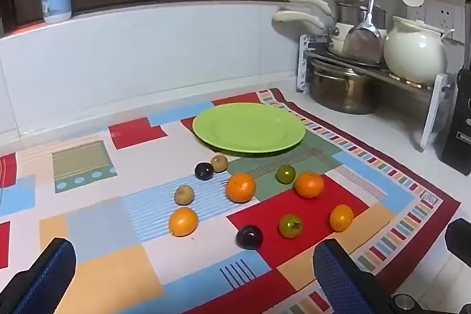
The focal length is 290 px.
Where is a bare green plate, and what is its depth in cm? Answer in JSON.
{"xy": [248, 127], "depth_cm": 58.1}
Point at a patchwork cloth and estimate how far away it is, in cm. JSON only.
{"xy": [122, 277], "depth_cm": 29.3}
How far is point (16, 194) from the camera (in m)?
0.423
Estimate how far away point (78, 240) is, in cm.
34.0
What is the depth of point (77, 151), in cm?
54.0
